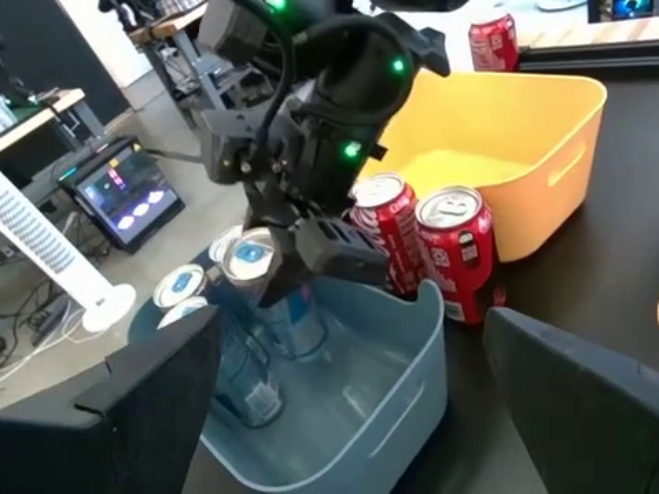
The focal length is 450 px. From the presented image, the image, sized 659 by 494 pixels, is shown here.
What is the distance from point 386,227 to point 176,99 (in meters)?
4.14

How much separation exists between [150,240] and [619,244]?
2.67 metres

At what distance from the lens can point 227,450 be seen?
326mm

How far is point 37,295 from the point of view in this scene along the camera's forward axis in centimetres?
269.1

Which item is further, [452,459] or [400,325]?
[400,325]

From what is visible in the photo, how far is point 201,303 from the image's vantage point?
376 millimetres

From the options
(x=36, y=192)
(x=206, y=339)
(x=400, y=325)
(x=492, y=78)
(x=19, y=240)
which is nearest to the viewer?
(x=206, y=339)

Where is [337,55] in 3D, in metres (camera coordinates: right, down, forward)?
(0.004, -0.113, 0.263)

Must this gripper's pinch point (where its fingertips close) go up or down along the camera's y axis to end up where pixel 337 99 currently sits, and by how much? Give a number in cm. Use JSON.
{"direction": "up", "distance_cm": 11.2}

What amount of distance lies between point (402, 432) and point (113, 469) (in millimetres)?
281

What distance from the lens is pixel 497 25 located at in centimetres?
65.0

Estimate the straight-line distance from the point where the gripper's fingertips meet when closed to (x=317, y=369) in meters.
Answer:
0.34

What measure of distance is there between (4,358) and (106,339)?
29.09 inches

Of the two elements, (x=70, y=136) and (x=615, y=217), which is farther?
(x=70, y=136)

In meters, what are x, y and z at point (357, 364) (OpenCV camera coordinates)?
(0.027, 0.115, 0.437)

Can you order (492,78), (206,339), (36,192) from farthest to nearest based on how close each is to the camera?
(36,192)
(492,78)
(206,339)

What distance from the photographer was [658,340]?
35.7cm

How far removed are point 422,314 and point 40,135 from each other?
3061 millimetres

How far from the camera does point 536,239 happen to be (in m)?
0.44

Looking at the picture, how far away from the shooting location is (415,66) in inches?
11.07

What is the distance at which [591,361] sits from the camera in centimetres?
7.7

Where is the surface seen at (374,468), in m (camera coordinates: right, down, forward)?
(0.029, 0.147, 0.294)

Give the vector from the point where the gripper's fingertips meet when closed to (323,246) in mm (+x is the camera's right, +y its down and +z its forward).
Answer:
(-10, -21, 147)

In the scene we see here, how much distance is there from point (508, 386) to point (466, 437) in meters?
0.29

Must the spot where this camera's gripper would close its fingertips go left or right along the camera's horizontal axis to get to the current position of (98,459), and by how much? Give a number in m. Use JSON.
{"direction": "left", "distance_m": 0.036}

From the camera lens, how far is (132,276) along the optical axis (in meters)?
2.49
